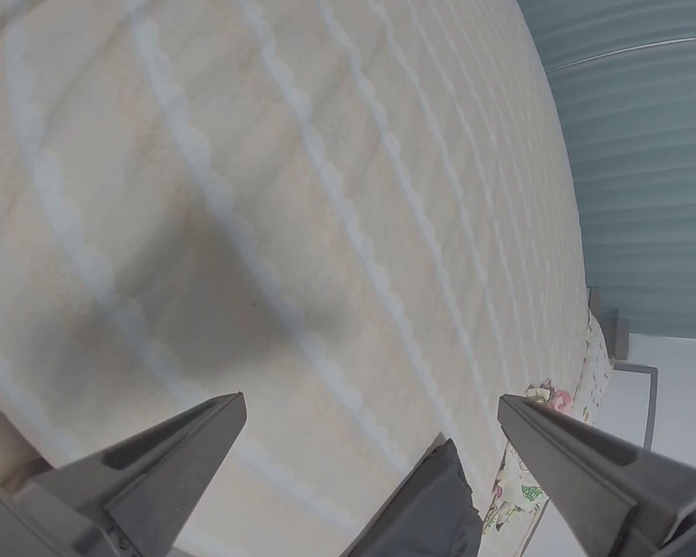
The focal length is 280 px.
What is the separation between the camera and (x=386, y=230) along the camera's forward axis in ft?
0.725

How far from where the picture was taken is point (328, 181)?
0.186 metres

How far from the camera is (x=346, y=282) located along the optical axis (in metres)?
0.198

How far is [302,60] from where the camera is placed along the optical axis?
16.5cm

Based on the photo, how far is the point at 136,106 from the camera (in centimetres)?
10.9

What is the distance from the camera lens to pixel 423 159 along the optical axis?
0.817 ft

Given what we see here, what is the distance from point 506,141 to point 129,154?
1.628 feet

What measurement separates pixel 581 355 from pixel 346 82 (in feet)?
4.656

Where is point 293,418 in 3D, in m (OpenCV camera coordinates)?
(-0.037, 0.094, 0.174)

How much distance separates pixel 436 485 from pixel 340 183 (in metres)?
0.314

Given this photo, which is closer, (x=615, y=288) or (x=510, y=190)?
(x=510, y=190)

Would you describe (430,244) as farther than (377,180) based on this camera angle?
Yes

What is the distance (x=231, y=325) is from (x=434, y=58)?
355mm

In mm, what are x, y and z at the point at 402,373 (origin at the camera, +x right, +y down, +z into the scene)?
(48, 86, 240)

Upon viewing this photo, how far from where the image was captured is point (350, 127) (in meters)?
0.195

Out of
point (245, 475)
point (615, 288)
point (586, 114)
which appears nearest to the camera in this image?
point (245, 475)

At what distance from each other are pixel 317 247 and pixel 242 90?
111 millimetres

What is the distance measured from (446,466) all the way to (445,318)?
0.554 ft

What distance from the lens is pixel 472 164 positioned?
0.308 metres

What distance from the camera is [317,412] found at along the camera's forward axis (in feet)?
0.609

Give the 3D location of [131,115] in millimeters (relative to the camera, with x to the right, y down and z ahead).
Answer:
(-114, -82, 108)

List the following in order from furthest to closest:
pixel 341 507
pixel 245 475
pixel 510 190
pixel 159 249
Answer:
pixel 510 190, pixel 341 507, pixel 245 475, pixel 159 249

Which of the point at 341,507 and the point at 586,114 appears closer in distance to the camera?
the point at 341,507
